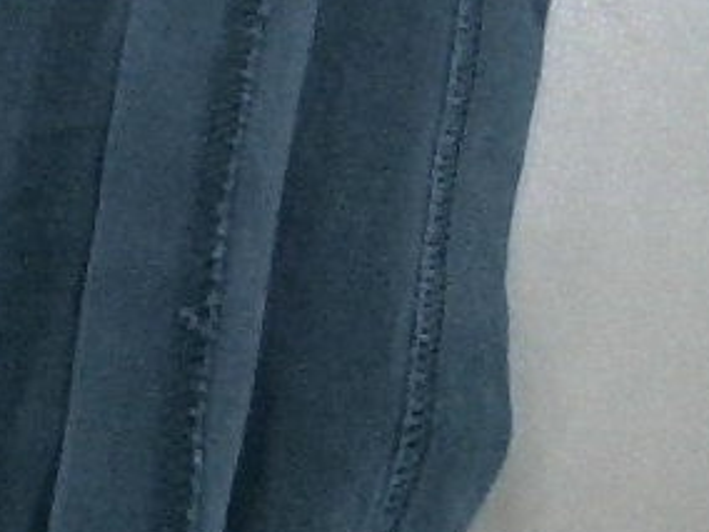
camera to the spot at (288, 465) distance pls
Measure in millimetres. 192 mm.
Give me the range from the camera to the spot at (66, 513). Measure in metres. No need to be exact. 0.18 m.
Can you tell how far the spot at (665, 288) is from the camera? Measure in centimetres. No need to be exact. 22 cm.
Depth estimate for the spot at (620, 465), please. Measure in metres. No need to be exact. 0.22 m.
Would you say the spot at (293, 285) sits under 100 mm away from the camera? No.
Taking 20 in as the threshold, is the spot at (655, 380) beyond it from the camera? No.
